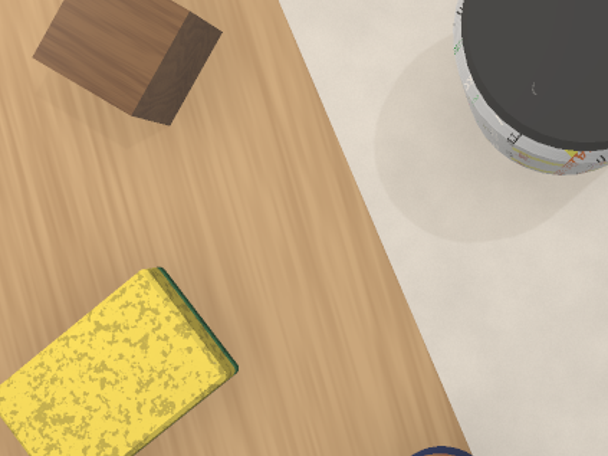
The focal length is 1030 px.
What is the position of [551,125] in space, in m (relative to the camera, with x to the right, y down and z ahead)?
(0.077, -0.032, 0.315)

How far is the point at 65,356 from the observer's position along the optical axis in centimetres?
47.2

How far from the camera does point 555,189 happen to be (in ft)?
1.477

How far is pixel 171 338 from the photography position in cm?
46.3

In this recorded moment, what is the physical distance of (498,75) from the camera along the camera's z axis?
0.318m

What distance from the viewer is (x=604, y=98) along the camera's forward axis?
312 millimetres

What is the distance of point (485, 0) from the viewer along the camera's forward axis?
319 millimetres

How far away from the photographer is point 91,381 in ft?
1.542

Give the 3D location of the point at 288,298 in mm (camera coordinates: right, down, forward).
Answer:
(-7, 32, 477)

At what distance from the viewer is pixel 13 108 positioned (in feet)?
1.645

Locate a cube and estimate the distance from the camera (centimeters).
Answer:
[127, 43], 43.7 centimeters
